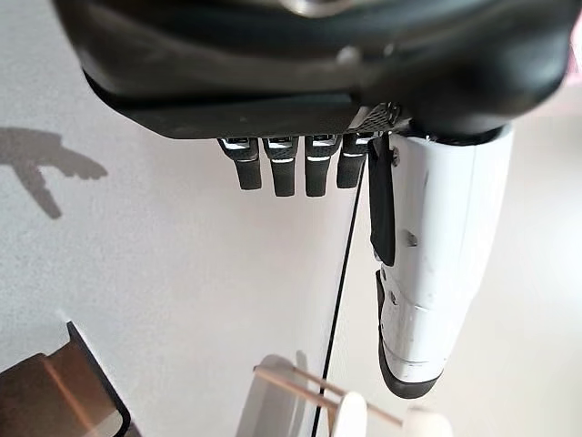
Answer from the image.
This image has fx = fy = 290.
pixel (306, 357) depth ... 1.298 m
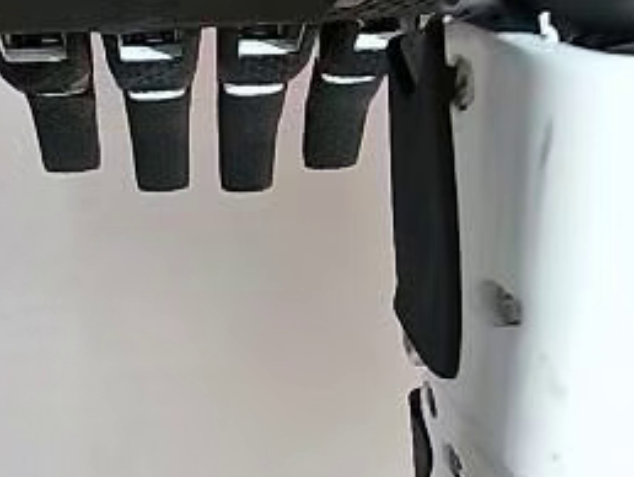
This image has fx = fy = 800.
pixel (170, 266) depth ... 0.837 m
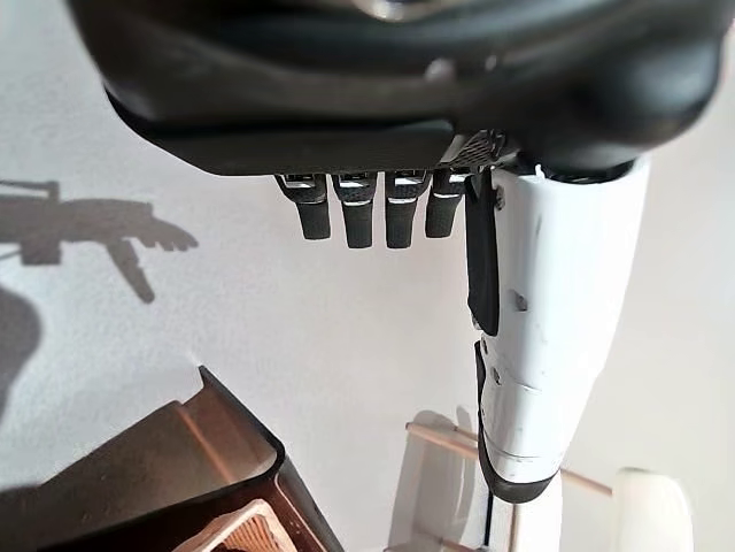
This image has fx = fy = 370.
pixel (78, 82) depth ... 0.501 m
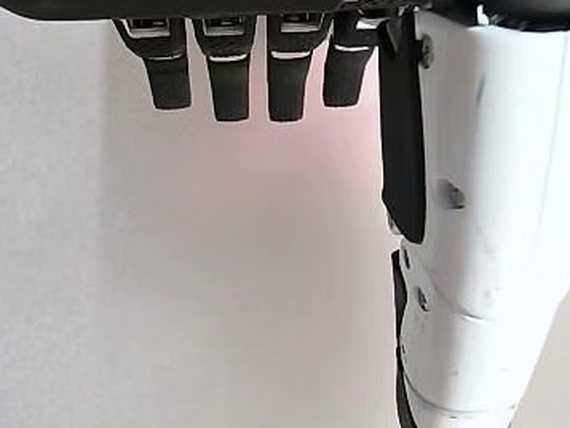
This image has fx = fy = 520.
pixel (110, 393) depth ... 0.727 m
